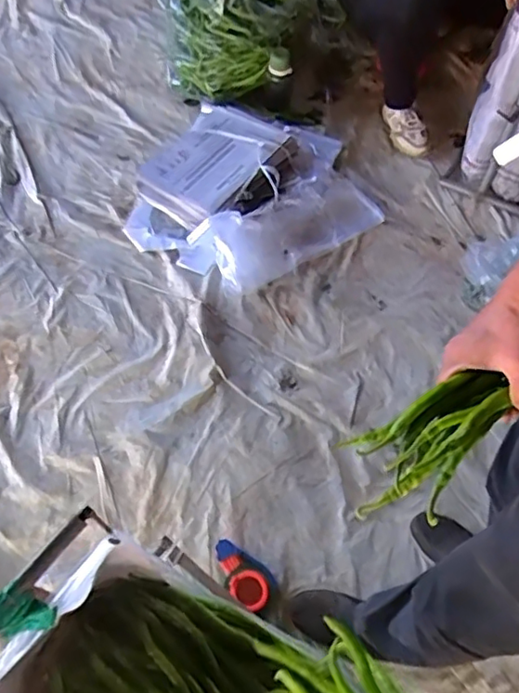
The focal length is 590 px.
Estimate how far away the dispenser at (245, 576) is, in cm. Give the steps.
Edge pixels: (215, 545), (274, 592)
Real span ≈ 15.0 cm
Span in pixels = sqrt((274 - 215)^2 + (592 - 545)^2) = 75 px
Depth = focal length * real span / span in pixels = 590 * 15.0 / 75 = 118.0 cm
